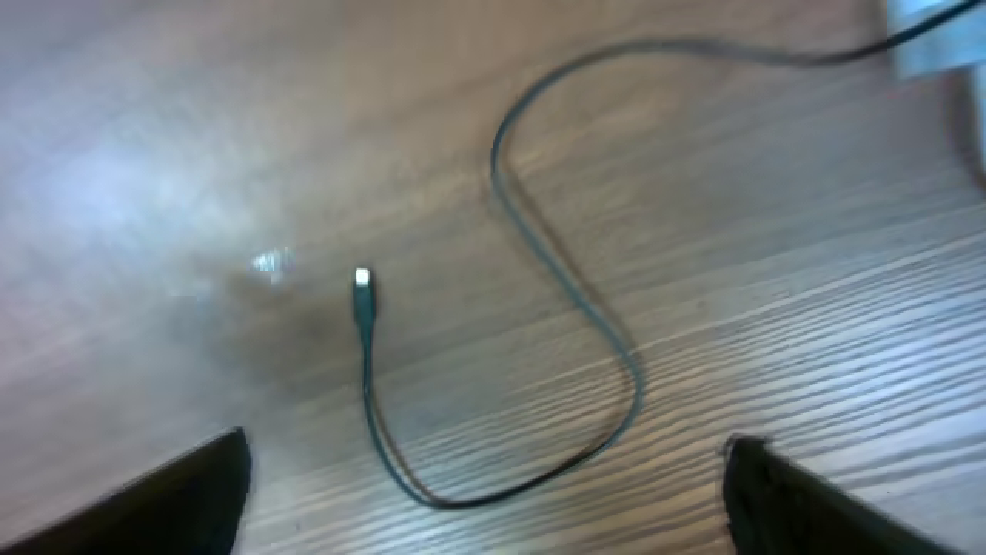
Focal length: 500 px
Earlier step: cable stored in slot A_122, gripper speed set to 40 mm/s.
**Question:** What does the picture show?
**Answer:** A dark cable with a small metal-tipped connector lies curved across a brown wood-grain surface, with two dark gripper tips at the lower edge and a pale object in the top right corner.

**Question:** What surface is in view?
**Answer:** A brown wood-grain surface

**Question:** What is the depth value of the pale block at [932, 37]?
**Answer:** Maybe 24.4 centimeters.

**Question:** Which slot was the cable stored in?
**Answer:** A_122

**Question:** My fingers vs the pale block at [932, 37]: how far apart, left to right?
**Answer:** Roughly 21.7 centimeters right.

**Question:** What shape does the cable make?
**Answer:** A loose S-like curve

